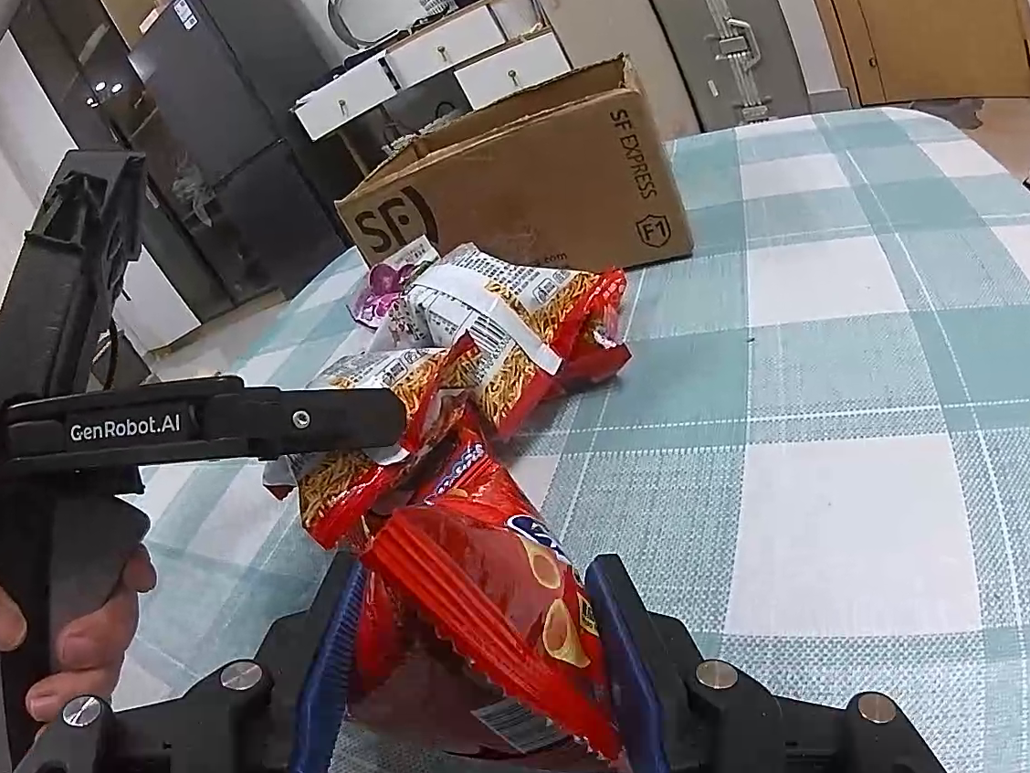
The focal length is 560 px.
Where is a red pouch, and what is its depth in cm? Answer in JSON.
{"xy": [478, 654], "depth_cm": 8.5}
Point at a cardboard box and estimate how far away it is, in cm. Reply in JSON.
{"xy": [559, 172], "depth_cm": 27.6}
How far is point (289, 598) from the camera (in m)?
0.235
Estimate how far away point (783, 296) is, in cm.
22.7
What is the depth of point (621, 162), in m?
0.262
